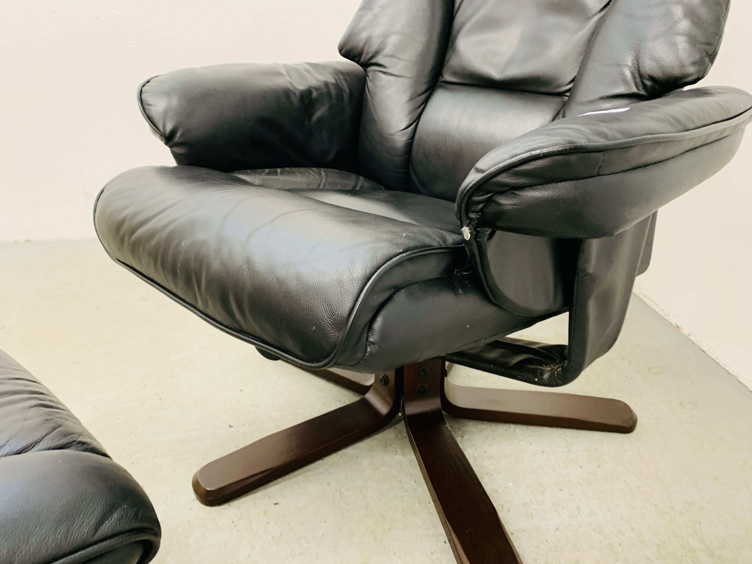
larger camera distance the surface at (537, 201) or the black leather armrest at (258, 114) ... the black leather armrest at (258, 114)
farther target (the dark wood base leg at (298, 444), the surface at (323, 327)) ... the dark wood base leg at (298, 444)
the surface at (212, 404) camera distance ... 1.198m
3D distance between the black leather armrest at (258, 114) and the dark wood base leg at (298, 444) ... 0.535m
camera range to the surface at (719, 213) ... 1.365m
